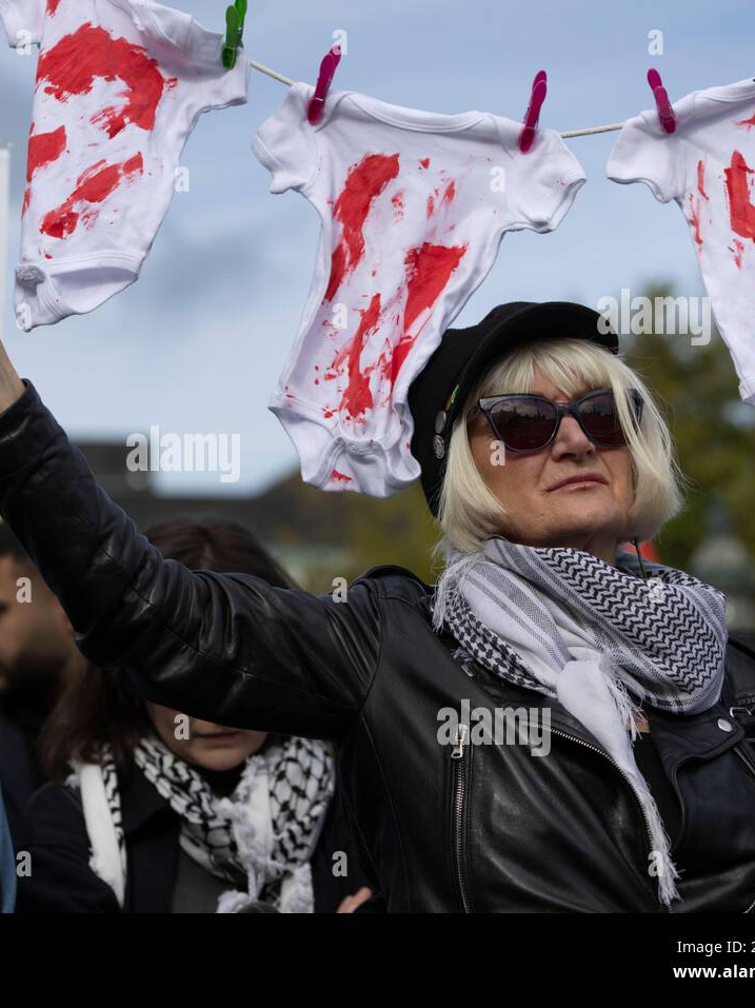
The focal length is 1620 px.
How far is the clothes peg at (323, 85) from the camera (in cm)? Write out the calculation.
Edges: (336, 44), (310, 124)
True span ≈ 16.5 cm
Span in pixels = √((336 − 310)² + (124 − 44)²) = 84 px
Depth = focal length × true span ÷ span in pixels = 1620 × 16.5 ÷ 84 = 318.2 cm
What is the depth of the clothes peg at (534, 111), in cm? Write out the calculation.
Edges: (543, 70), (523, 152)
True span ≈ 16.9 cm
Span in pixels = √((543 − 523)² + (152 − 70)²) = 84 px
Depth = focal length × true span ÷ span in pixels = 1620 × 16.9 ÷ 84 = 325.9 cm
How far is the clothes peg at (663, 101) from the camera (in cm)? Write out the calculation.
Edges: (652, 68), (672, 134)
True span ≈ 13.9 cm
Span in pixels = √((672 − 652)² + (134 − 68)²) = 69 px
Depth = focal length × true span ÷ span in pixels = 1620 × 13.9 ÷ 69 = 326.3 cm
